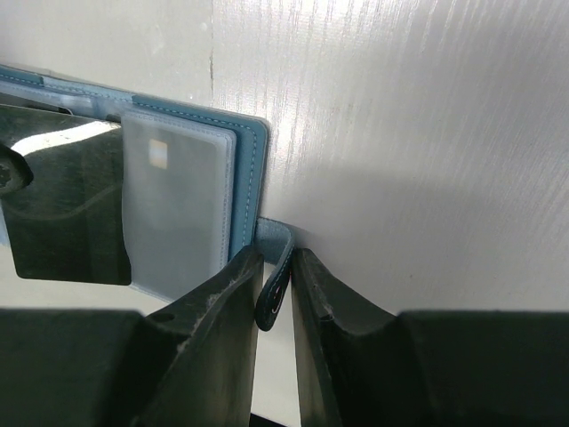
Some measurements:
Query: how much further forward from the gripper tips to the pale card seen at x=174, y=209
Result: ~14 millimeters.
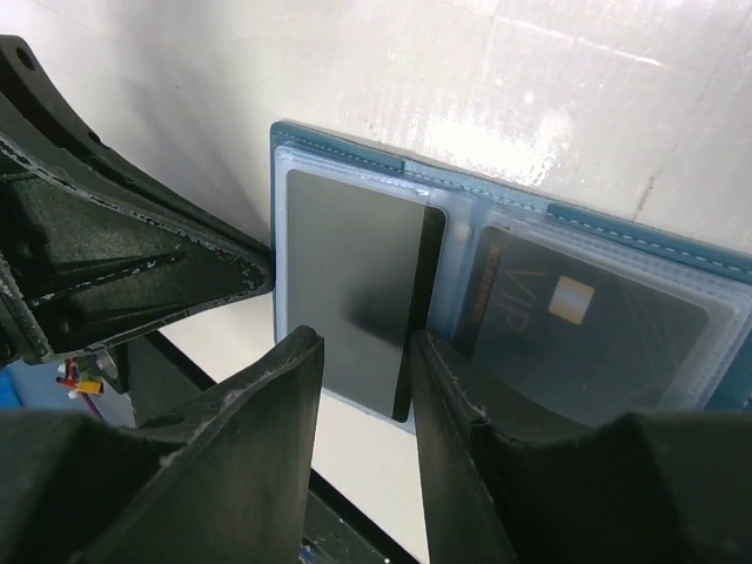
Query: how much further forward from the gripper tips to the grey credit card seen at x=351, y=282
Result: ~19 millimeters.
